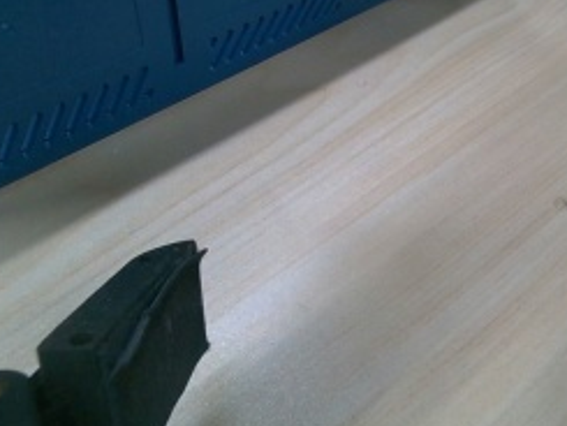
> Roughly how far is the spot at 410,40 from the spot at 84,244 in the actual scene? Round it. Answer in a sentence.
In the real scene, the spot at 410,40 and the spot at 84,244 are separated by 0.15 m, point to point.
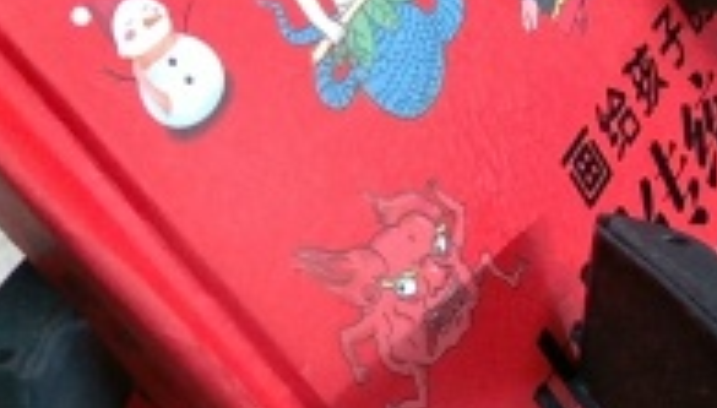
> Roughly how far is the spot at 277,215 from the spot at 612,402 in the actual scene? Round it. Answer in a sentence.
In the real scene, the spot at 277,215 and the spot at 612,402 are separated by 0.04 m, point to point.
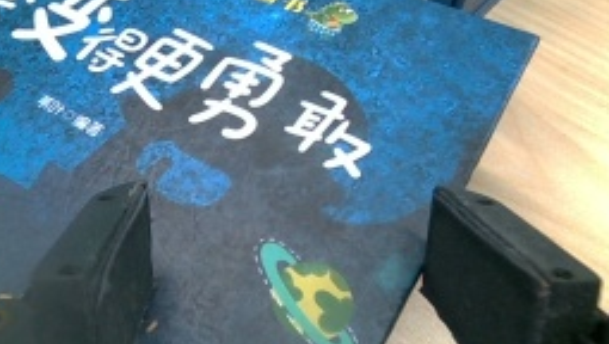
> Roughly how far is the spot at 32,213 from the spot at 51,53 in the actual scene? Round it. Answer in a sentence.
In the real scene, the spot at 32,213 and the spot at 51,53 are separated by 0.07 m, point to point.
